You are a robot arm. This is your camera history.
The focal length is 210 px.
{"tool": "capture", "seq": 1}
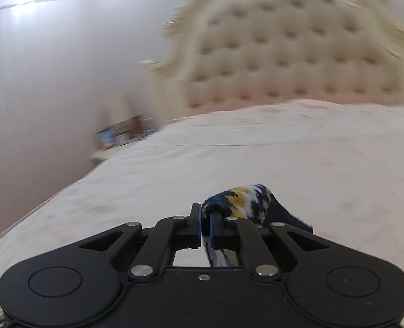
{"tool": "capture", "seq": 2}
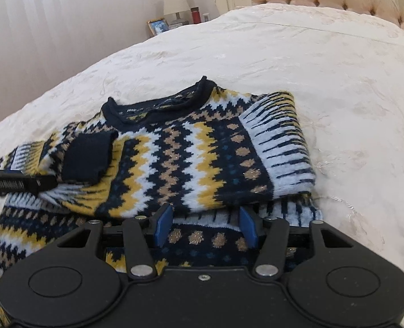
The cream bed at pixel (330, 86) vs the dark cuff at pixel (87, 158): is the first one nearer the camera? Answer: Nope.
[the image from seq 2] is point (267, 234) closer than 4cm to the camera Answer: Nope.
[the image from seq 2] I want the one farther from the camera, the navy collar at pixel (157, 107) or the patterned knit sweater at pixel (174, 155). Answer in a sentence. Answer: Comparing how far the navy collar at pixel (157, 107) and the patterned knit sweater at pixel (174, 155) are from the camera, the farther is the navy collar.
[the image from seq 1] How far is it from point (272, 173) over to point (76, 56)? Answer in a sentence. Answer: The 3D distance between point (272, 173) and point (76, 56) comes to 154.0cm.
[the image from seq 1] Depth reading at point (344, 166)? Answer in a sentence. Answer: Relative to the camera, point (344, 166) sits at a depth of 47.3cm.
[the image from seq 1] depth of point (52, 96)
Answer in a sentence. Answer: Along the camera's viewing axis, point (52, 96) is 114.6cm out.
